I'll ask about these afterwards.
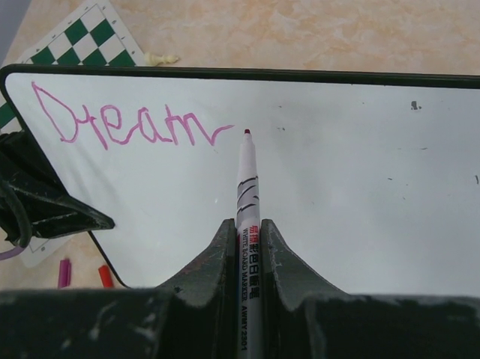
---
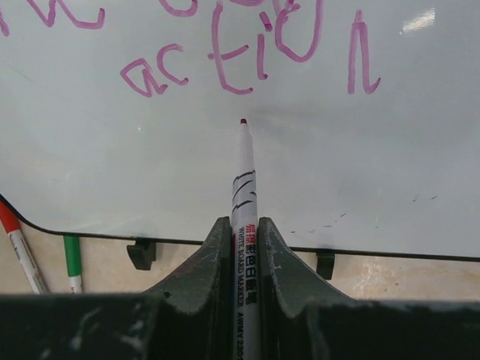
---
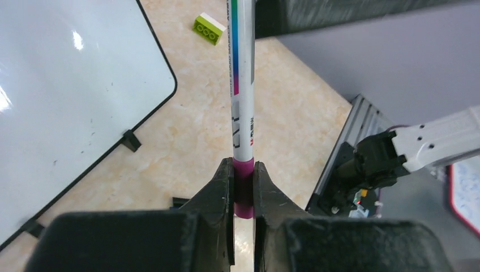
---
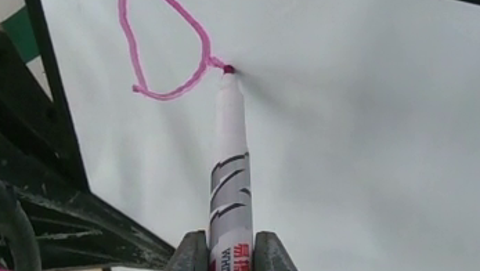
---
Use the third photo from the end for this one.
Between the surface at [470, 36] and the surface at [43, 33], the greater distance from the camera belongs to the surface at [43, 33].
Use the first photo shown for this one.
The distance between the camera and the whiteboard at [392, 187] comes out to 0.212 m.
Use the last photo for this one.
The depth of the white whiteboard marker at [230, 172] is 0.145 m.
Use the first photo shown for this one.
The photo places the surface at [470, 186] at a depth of 0.195 m.
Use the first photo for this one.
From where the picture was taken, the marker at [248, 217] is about 0.131 m away.
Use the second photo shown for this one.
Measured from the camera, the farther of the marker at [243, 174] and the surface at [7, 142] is the surface at [7, 142].
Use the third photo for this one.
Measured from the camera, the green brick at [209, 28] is 0.540 m away.
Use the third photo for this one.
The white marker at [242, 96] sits 0.101 m from the camera.
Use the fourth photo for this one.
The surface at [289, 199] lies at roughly 0.215 m from the camera.
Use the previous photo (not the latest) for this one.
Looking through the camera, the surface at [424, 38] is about 0.568 m away.
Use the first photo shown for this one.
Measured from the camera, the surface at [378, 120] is 0.185 m away.
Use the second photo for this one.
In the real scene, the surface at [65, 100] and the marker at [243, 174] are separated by 0.113 m, point to point.
